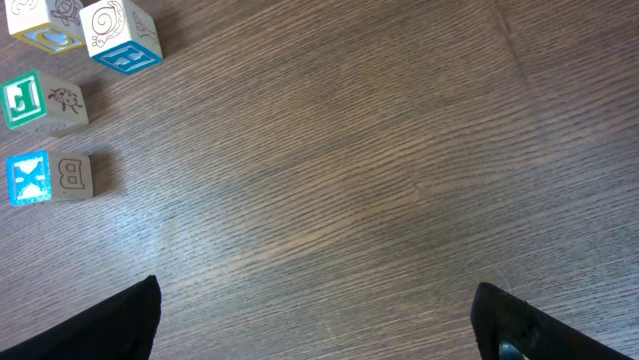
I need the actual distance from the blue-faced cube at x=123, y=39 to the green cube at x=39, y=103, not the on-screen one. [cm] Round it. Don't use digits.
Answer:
Seven centimetres
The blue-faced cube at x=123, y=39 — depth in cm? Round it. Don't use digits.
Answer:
Nineteen centimetres
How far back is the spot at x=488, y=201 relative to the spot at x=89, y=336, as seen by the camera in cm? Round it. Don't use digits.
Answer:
Eleven centimetres
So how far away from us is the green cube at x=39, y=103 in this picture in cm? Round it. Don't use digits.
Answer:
Nineteen centimetres
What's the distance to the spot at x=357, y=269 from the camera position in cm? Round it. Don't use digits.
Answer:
Nineteen centimetres
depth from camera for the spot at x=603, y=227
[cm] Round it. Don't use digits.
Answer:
Seventeen centimetres
